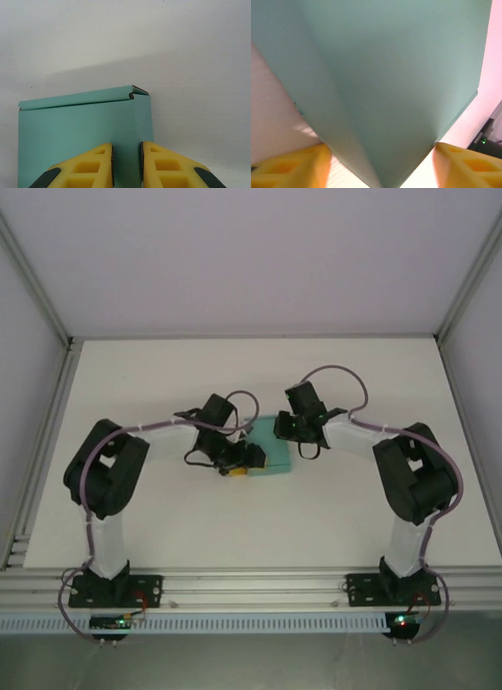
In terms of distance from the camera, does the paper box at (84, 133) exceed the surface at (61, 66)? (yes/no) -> No
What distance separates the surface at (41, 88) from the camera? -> 171 mm
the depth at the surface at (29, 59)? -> 183 mm
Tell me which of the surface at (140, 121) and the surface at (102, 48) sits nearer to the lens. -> The surface at (140, 121)
